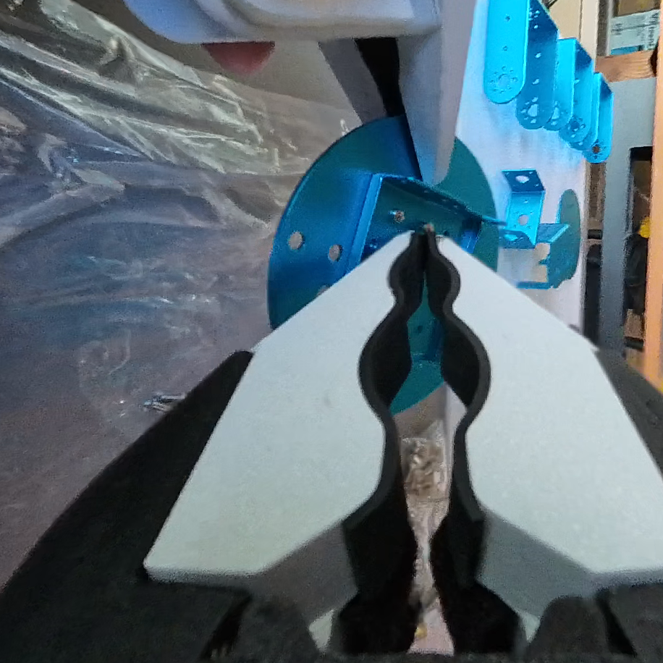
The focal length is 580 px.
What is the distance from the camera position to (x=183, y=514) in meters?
0.075

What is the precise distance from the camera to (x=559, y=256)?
1.273 feet

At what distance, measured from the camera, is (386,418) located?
0.297ft

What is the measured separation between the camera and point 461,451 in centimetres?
7.9

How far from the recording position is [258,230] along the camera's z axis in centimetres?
20.3

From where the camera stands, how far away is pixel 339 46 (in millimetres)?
138

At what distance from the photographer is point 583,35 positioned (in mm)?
506

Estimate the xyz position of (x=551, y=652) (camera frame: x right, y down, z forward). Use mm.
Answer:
(22, 31, 55)

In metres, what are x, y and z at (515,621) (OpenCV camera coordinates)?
(0.094, 0.143, 0.283)

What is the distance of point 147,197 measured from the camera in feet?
0.562

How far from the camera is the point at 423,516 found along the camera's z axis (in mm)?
301
